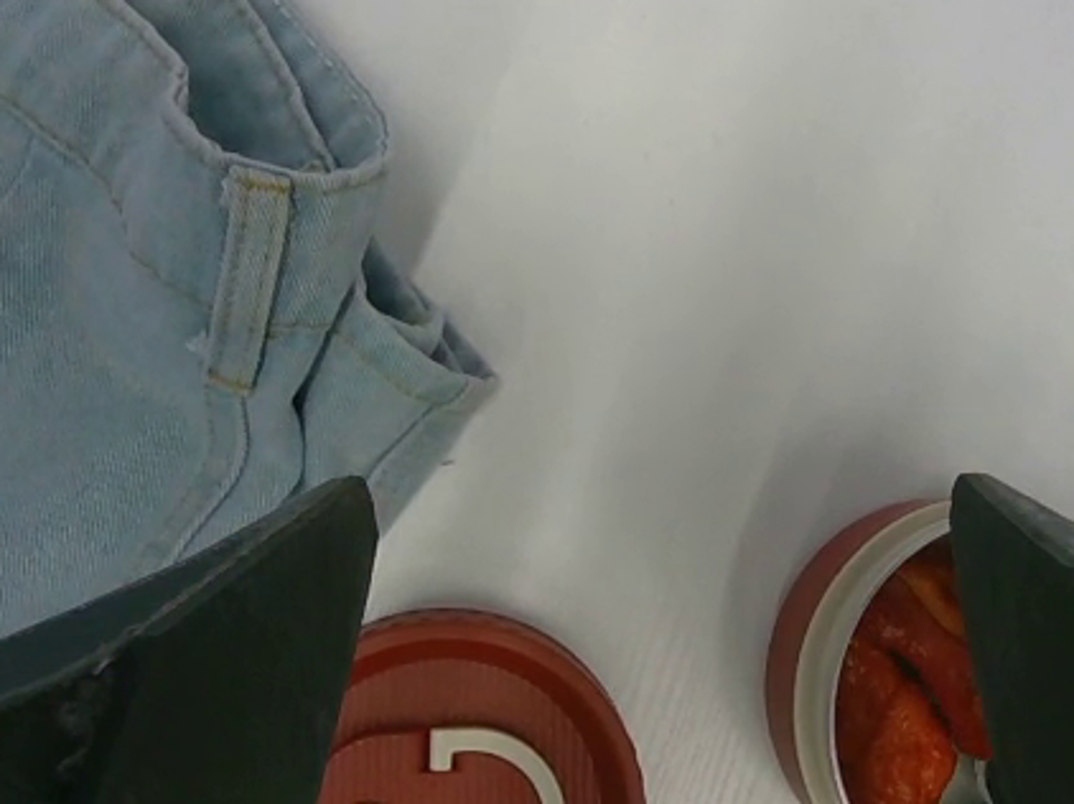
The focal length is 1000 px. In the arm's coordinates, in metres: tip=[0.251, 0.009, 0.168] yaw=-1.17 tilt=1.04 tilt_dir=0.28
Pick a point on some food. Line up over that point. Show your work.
Food: at (907, 700)
Spot straight below the gripper: (554, 507)
Offset right in the image ≈ 0.097 m
Offset up in the image ≈ -0.055 m
Image right, in the arm's axes = (cos(yaw), sin(yaw)) = (cos(-1.17), sin(-1.17)) = (0.390, -0.921)
Image up, in the arm's axes = (-sin(yaw), cos(yaw)) = (0.921, 0.390)
Move = offset right * image right + offset up * image up = 0.097 * (0.390, -0.921) + (-0.055) * (0.921, 0.390) = (-0.013, -0.111) m
Target = tip + move = (0.251, 0.009) + (-0.013, -0.111) = (0.238, -0.102) m
Distance to move = sqrt((-0.013)^2 + (-0.111)^2) = 0.112 m
Already lined up (within 0.02 m)? 0.112 >= 0.02, so no
